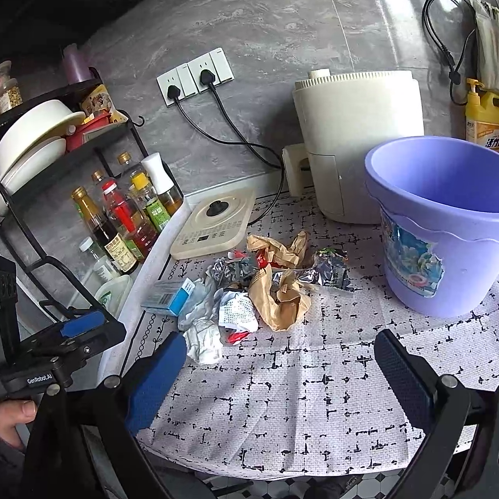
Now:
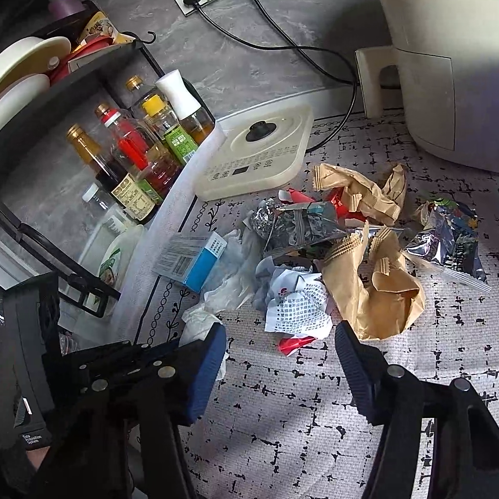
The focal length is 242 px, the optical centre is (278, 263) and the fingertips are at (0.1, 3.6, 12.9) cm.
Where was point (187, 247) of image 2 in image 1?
[169, 288]
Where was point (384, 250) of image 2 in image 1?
[287, 281]
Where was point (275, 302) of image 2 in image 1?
[222, 307]
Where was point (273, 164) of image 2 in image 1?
[225, 234]
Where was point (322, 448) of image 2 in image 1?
[258, 398]
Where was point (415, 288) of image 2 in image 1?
[298, 296]
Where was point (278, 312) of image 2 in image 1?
[224, 310]
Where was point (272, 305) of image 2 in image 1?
[221, 310]
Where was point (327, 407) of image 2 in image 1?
[258, 371]
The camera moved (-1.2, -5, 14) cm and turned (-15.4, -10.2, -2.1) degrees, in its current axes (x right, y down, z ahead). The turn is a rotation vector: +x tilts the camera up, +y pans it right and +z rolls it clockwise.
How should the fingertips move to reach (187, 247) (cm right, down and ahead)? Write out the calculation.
Same point in image 1: (169, 288)
Lens distortion: too large to triangulate
Estimated depth ≈ 25.3 cm
Right of the camera ≈ -10.0 cm
Down from the camera ≈ -1.7 cm
From the fingertips = (right, down, depth) − fingertips = (-10.0, -1.7, 25.3) − (0.1, 3.6, 12.9) = (-10.1, -5.3, 12.4) cm
Between the fingers? no
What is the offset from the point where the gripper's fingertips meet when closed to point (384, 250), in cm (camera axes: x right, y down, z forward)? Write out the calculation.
Same point in image 1: (287, 281)
Lens distortion: too large to triangulate
Estimated depth ≈ 16.9 cm
Right of the camera ≈ 8.0 cm
Down from the camera ≈ -1.0 cm
From the fingertips = (right, down, depth) − fingertips = (8.0, -1.0, 16.9) − (0.1, 3.6, 12.9) = (7.9, -4.6, 4.0) cm
Between the fingers? no
